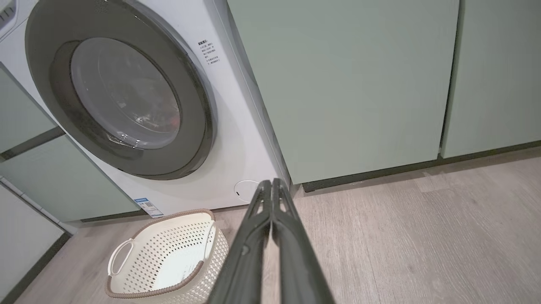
> From where this photo was taken, how far away is the washing machine near [236, 139]?
0.574 m
> Estimate depth: the cream basket near [169, 253].
0.682 m
> Tell me the distance from the camera to pixel [197, 39].
0.426 m
> Pixel [81, 275] and pixel [81, 38]: which of them is farther from the lens?
Pixel [81, 275]
> Between pixel [144, 199] and pixel [153, 101], which is at greater depth?
Pixel [144, 199]
> From the cream basket near [169, 253], how far is the washing machine near [236, 139]?
0.465 m
